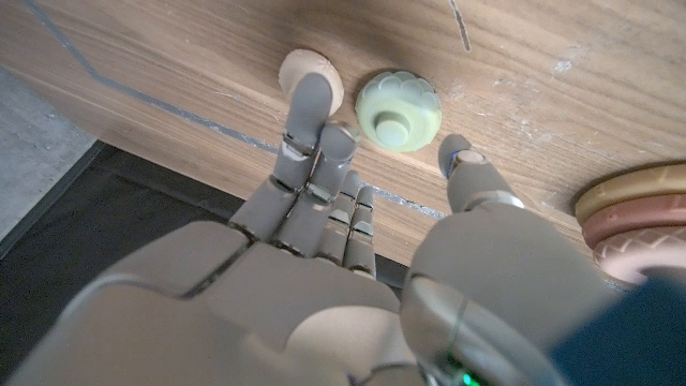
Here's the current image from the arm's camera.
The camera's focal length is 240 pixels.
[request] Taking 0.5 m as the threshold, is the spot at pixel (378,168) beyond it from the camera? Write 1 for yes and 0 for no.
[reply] 0
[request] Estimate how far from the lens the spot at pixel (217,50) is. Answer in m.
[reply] Roughly 0.199 m.
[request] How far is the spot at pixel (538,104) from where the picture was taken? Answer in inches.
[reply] Roughly 5.9 in.
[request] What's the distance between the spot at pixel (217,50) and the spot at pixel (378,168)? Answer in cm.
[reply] Roughly 17.6 cm.
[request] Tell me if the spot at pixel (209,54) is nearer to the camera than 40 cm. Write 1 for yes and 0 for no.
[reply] 1
